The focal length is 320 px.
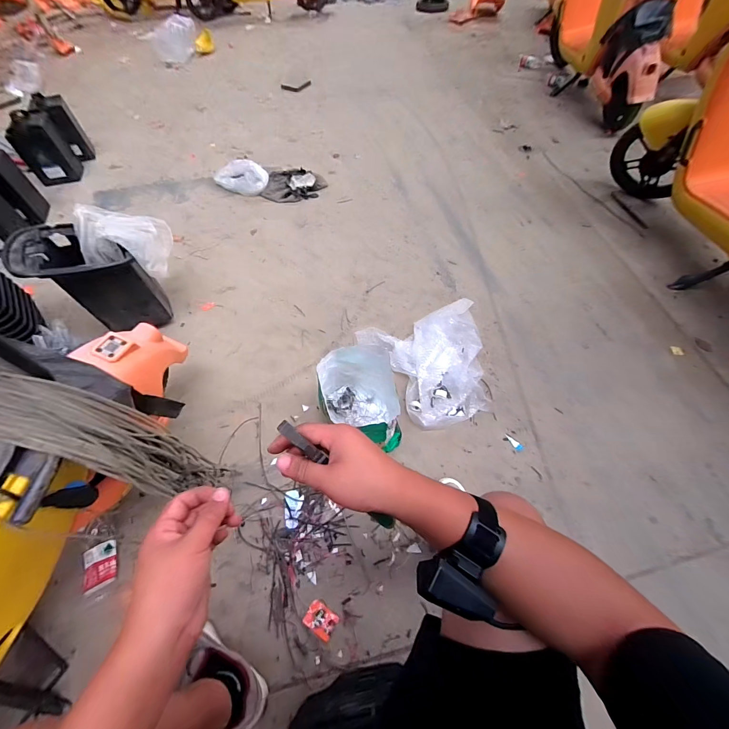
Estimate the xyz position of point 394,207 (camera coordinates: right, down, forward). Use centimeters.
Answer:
(15.2, -78.8, 163.6)

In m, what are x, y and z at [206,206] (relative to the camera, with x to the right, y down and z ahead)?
(-0.803, -0.801, 1.647)

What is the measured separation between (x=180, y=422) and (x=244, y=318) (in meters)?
0.435

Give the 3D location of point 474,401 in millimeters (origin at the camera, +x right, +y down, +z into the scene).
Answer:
(348, 117, 1030)

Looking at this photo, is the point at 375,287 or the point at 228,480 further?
the point at 375,287

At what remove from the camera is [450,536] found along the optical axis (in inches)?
11.73

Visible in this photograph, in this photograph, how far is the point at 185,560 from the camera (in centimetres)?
28.1

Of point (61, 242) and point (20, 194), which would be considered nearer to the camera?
point (61, 242)

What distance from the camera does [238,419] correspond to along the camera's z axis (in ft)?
3.309

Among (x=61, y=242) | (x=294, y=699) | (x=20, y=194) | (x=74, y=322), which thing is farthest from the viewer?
(x=20, y=194)

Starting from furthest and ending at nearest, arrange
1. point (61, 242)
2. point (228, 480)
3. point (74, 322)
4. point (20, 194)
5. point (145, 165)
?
point (145, 165) → point (20, 194) → point (74, 322) → point (61, 242) → point (228, 480)

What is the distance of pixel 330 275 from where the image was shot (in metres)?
1.348

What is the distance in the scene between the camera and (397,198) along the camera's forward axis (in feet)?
5.479

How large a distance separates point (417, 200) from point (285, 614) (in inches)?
68.44

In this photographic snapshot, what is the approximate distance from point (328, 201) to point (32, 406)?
1577 mm

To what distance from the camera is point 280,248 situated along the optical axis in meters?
1.439

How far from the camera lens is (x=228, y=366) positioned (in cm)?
109.5

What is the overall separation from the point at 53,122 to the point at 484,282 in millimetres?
2249

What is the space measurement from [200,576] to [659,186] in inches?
92.93

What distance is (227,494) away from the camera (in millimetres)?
335

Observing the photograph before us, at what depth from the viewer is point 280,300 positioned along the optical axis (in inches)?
50.23

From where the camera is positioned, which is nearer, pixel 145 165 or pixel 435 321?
pixel 435 321

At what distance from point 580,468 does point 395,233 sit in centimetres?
119.6
